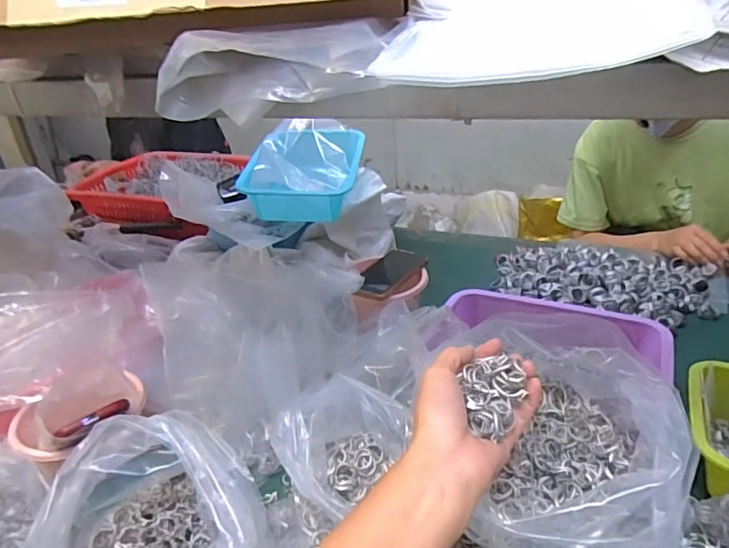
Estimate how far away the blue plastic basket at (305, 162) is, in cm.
96.0
